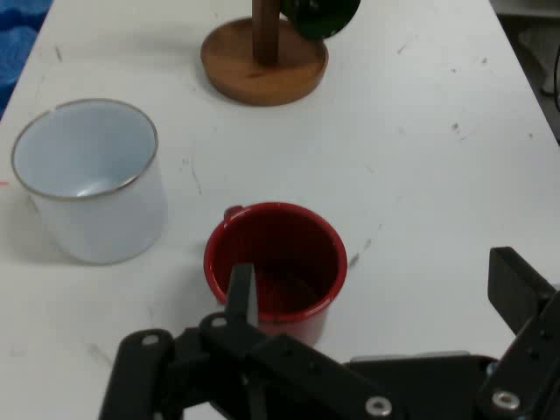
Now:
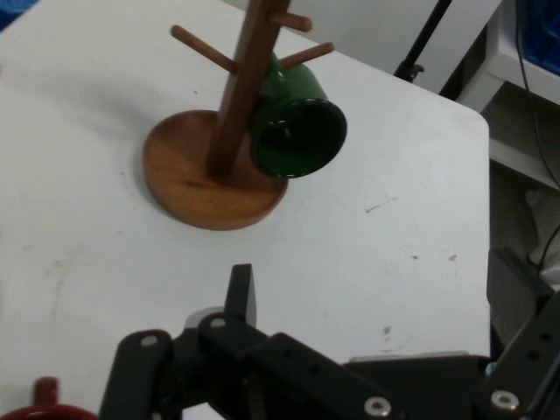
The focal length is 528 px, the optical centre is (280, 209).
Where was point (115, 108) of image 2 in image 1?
[161, 46]
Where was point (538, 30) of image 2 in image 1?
out of view
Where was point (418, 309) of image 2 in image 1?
[472, 105]
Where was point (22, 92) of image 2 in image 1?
[85, 58]
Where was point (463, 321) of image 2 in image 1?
[512, 103]
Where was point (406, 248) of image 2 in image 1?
[442, 67]
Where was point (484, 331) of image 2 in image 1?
[532, 104]
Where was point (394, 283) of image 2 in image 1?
[444, 94]
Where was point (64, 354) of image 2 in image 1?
[221, 215]
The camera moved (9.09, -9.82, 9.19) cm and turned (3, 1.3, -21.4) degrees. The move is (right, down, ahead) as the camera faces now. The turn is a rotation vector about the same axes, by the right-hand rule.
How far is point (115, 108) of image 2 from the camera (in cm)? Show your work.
In image 1: (161, 46)
Lens distortion: small
With the camera's turn undone = (161, 46) rotated by (-3, -1.3, 21.4) degrees = (213, 41)
Shift in x = 213 - 115 = 98 px
Pixels from centre = 213 - 280 = -67 px
Depth = (focal length × move right - pixels from centre × move ahead) / shift = (528 × 9.09 - (-67) × 9.19) / 98 = (4799.52 - (-615.73)) / 98 = 5415.25 / 98 = 55.3 cm
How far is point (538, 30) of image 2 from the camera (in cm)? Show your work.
In image 1: out of view, so can't triangulate
Depth by eye ≈ 105.9 cm
